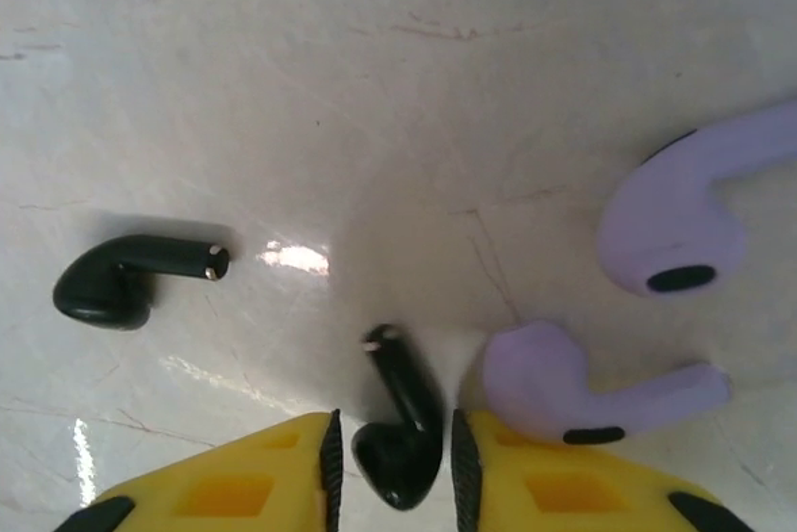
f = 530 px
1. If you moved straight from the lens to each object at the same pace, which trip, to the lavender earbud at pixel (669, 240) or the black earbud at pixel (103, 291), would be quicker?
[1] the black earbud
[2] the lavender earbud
[2]
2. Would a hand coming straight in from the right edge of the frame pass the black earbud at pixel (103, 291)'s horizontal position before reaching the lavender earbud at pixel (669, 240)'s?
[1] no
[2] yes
[1]
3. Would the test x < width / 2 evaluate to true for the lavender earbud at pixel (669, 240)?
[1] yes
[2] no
[2]
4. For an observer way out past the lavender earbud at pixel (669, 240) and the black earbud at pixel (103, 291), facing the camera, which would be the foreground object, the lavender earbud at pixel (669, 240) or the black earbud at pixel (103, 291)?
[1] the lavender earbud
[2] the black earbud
[2]
